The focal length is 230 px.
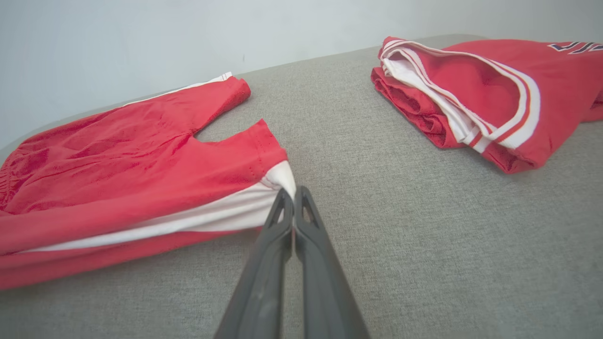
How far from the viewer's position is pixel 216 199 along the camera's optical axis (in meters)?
0.122

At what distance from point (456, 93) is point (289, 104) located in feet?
0.554

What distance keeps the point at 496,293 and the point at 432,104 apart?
0.148m

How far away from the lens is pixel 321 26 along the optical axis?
55.0 cm

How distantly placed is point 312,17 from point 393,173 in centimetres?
53.5

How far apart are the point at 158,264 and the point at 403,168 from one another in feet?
0.644

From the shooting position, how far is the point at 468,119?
0.178 metres

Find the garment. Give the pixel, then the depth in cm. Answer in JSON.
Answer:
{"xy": [141, 156], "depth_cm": 24.0}

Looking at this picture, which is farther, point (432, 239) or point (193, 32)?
point (193, 32)

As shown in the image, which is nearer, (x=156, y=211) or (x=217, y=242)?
(x=156, y=211)

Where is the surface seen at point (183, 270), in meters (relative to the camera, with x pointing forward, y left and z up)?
(0.159, 0.082, -0.058)

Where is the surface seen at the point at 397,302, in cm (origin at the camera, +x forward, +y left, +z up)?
(12.5, -5.2, -6.3)

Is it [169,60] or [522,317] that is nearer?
[522,317]

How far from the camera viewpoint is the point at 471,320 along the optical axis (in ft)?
0.370

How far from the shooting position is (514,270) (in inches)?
4.84

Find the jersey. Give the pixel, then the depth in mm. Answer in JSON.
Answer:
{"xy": [476, 94], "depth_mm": 200}

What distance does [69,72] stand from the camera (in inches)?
23.16

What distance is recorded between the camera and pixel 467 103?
0.195 metres

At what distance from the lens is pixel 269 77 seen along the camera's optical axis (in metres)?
0.359
